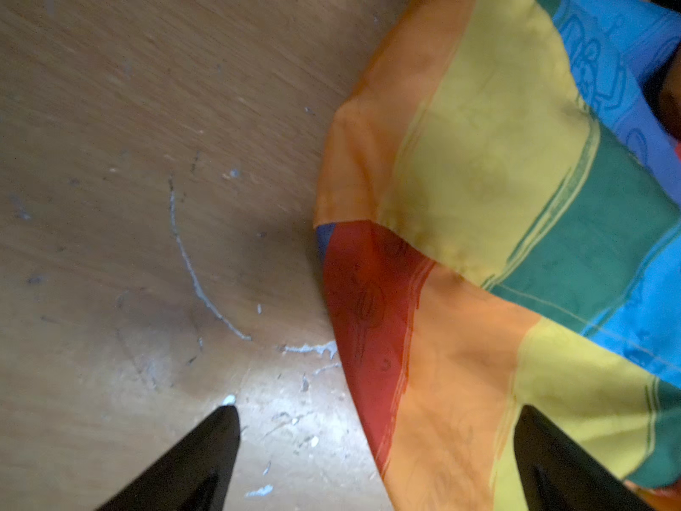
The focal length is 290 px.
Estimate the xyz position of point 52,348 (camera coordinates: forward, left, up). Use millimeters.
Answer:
(122, 109, -33)

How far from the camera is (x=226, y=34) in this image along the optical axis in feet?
0.405

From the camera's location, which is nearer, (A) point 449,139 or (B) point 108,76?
(A) point 449,139

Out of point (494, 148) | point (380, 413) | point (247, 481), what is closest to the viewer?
point (494, 148)

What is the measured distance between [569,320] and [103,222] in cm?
18.3

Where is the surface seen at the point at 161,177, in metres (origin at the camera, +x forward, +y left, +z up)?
(0.124, 0.071, 0.029)

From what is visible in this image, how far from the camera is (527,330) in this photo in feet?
0.387

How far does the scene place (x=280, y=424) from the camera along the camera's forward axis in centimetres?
14.0

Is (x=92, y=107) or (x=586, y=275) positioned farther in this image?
(x=92, y=107)

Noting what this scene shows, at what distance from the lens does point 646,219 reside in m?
0.093

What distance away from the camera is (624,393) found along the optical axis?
11.7 centimetres

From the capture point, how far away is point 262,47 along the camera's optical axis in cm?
12.6

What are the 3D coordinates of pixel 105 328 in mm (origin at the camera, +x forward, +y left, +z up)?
(125, 92, -27)

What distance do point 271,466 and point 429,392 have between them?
0.083 metres

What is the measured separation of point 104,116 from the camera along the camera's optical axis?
0.119m

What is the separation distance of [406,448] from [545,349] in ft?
0.244

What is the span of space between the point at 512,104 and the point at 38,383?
0.644 ft

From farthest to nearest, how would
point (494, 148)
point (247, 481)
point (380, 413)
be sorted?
point (247, 481), point (380, 413), point (494, 148)

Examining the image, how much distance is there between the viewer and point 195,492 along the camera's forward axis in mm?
78

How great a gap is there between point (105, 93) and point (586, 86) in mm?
180

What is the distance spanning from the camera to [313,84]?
0.130 metres

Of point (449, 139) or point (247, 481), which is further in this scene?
point (247, 481)
